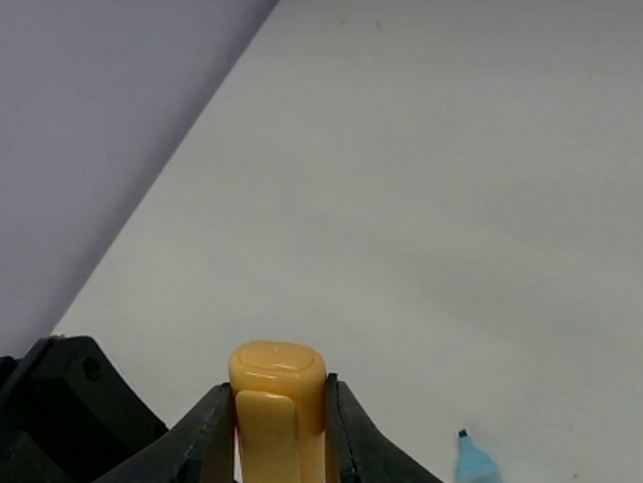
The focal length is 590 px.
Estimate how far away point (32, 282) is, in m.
0.647
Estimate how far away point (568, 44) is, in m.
0.427
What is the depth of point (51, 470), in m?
0.146
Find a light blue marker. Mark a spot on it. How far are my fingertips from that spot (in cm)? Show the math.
Where the fingertips would meet: pixel (280, 399), depth ~ 14.9 cm
Light blue marker: pixel (475, 471), depth ~ 32.9 cm
Forward = object depth - fingertip depth = 32.9 - 14.9 = 18.0 cm
Right of the fingertips ~ 10.2 cm
Down from the fingertips ~ 6.4 cm
Straight-line distance = sqrt(forward**2 + right**2 + down**2) = sqrt(18.0**2 + 10.2**2 + 6.4**2) = 21.7 cm
